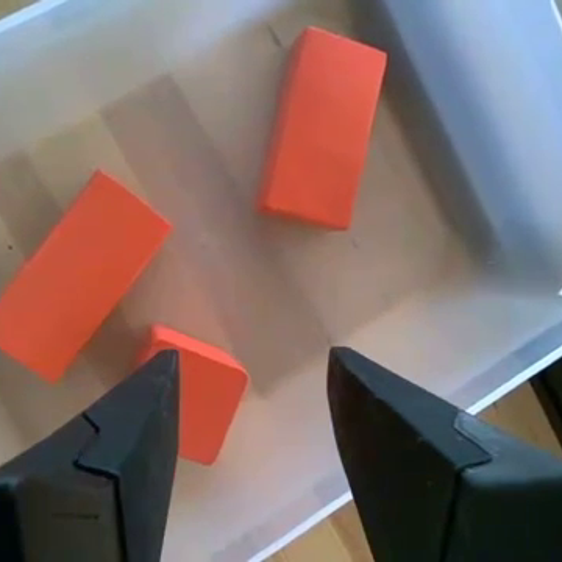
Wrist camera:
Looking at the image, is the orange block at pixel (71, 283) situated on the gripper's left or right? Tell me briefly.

Left, as far as I can tell.

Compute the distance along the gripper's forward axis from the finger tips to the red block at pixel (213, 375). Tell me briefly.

About 4.0 cm.

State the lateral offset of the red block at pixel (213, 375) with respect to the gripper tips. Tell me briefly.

It's 1.0 cm to the left.

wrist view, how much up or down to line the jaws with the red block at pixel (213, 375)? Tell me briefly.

The red block at pixel (213, 375) is 2.6 cm down.

